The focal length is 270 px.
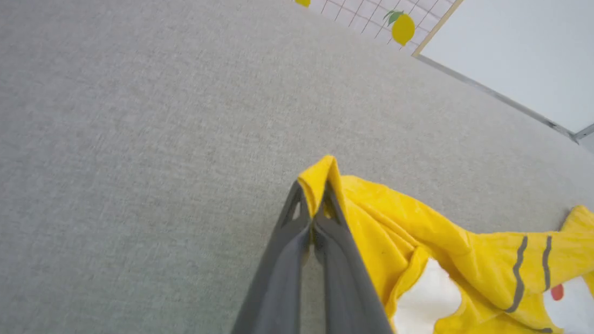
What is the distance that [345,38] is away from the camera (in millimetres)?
343

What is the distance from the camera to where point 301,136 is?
22.5 cm

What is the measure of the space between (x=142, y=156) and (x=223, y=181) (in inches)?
2.16

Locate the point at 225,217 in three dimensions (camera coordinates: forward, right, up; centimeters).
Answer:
(17.4, -4.7, -3.3)

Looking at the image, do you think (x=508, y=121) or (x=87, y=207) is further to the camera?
(x=508, y=121)

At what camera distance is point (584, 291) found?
230 millimetres

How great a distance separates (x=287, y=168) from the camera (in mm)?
206

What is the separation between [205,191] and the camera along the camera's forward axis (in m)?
0.18

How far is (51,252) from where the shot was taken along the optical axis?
0.454ft

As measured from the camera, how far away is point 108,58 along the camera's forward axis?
204mm

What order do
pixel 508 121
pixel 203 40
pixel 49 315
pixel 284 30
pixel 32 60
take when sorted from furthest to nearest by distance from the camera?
pixel 508 121
pixel 284 30
pixel 203 40
pixel 32 60
pixel 49 315

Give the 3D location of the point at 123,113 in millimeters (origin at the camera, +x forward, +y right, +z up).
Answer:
(185, -122, 38)

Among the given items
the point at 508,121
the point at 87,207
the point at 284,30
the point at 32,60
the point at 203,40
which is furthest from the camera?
the point at 508,121

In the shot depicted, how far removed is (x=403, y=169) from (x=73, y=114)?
26.4cm

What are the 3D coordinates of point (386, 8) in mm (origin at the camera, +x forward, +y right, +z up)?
(799, 274, 488)

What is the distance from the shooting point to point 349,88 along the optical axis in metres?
0.28

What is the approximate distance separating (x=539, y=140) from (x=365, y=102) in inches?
13.63

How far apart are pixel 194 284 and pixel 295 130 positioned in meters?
0.14

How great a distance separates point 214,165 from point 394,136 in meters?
0.18

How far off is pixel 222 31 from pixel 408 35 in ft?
2.63

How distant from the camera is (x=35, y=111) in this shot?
16.8 cm

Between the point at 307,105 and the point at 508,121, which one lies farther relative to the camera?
the point at 508,121

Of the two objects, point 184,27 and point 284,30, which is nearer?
point 184,27
